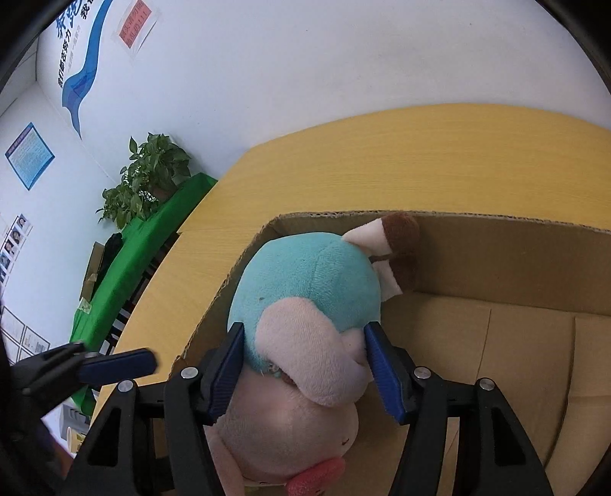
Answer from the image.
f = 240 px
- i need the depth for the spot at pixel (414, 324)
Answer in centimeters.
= 15.6
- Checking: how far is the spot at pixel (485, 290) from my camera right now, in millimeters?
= 130
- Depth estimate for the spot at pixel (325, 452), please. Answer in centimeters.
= 8.4
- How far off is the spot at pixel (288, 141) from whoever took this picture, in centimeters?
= 56.9
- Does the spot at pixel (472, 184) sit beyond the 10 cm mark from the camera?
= yes
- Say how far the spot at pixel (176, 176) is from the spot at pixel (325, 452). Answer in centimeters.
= 106.8
